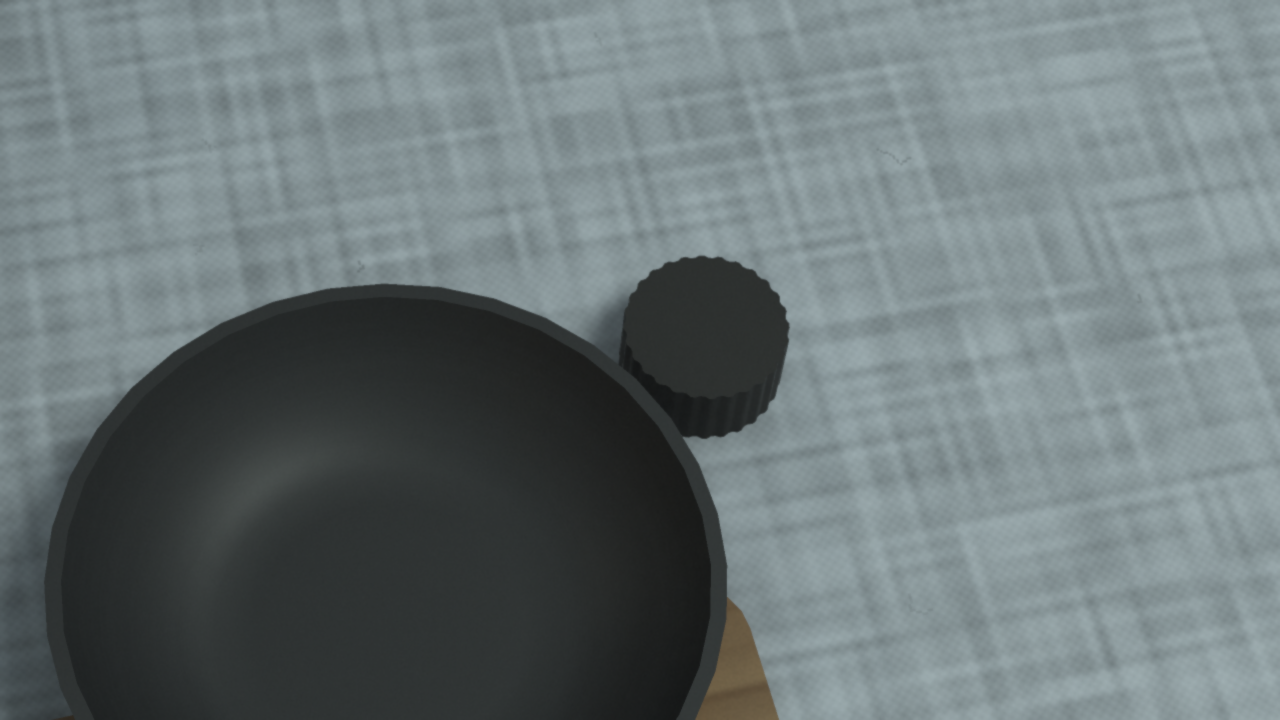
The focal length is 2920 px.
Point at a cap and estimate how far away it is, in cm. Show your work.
Location: (706, 343)
Opposite edges: (649, 274), (767, 405)
Span in the image = sqrt((767 - 649)^2 + (405 - 274)^2) = 176 px
True span: about 3.5 cm
Depth = focal length * true span / span in the image = 2920 * 3.5 / 176 = 58.1 cm
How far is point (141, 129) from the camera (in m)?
0.61
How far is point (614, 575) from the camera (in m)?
0.55
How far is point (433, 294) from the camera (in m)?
0.56
